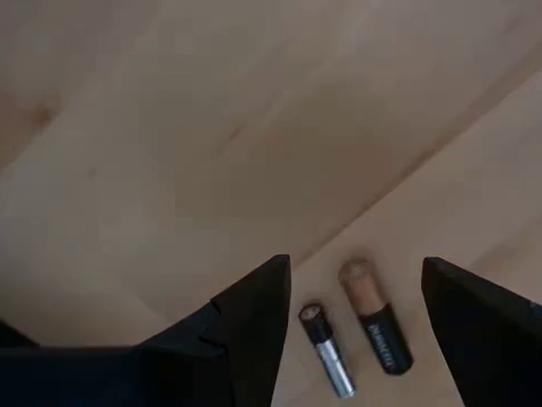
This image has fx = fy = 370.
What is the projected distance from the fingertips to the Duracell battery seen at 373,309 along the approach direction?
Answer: about 28 millimetres
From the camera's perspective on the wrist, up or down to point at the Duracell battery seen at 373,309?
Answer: down
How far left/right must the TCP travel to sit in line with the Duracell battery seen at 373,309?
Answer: right: 10 millimetres
